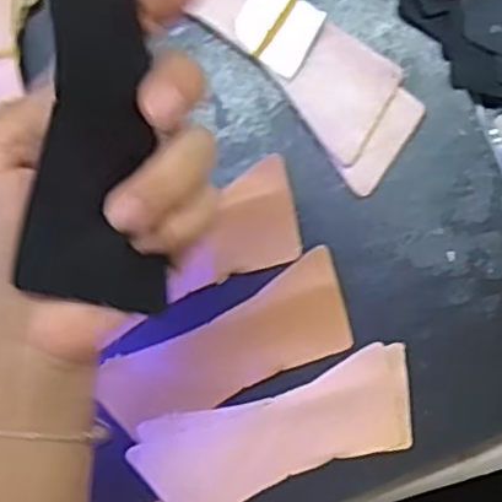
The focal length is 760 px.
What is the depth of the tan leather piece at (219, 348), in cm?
41.2
